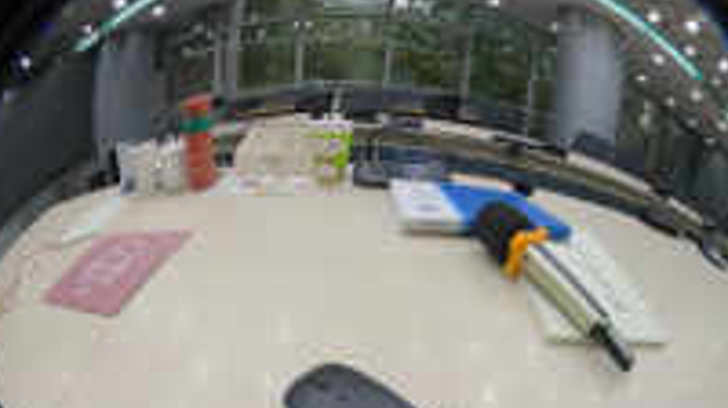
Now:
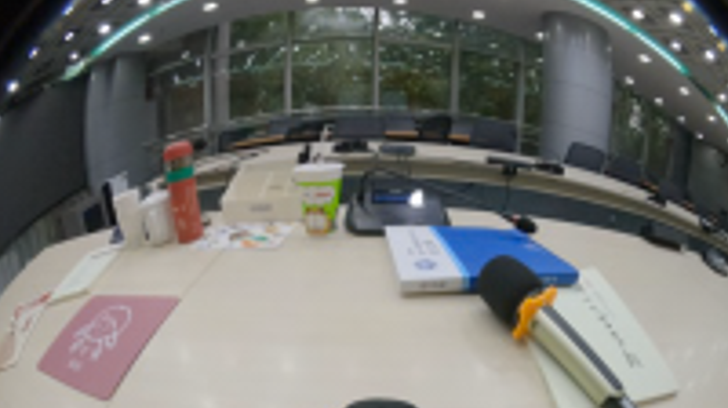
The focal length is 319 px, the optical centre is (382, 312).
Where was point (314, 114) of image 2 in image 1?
[324, 87]
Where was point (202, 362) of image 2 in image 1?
[212, 279]
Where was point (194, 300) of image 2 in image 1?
[207, 233]
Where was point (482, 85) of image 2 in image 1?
[494, 70]
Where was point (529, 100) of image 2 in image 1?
[540, 88]
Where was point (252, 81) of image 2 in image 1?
[263, 55]
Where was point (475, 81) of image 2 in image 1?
[487, 66]
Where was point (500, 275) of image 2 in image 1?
[494, 215]
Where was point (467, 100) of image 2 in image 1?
[478, 83]
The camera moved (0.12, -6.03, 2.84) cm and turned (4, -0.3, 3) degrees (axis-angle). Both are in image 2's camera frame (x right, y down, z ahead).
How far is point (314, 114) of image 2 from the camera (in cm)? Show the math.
In image 1: (324, 87)
Lens distortion: too large to triangulate
Estimated depth: about 434.9 cm
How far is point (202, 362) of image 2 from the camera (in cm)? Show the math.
In image 1: (212, 279)
Lens distortion: too large to triangulate
Estimated depth: about 30.9 cm
